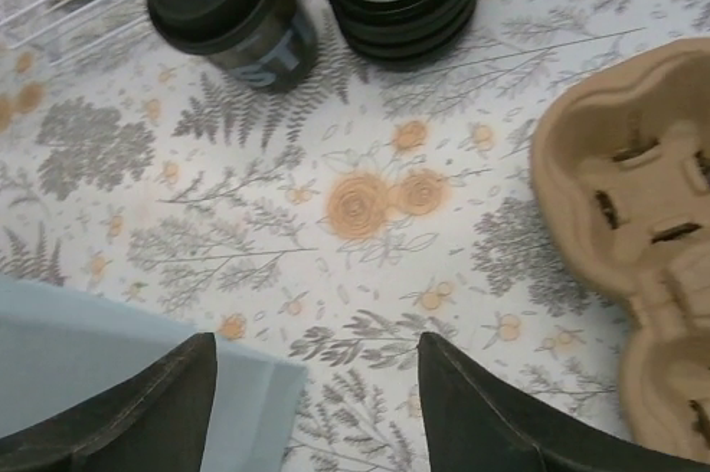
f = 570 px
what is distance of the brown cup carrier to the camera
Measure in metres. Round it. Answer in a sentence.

The depth at the brown cup carrier is 0.28 m.

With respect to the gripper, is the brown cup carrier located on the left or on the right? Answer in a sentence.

Relative to the gripper, the brown cup carrier is on the right.

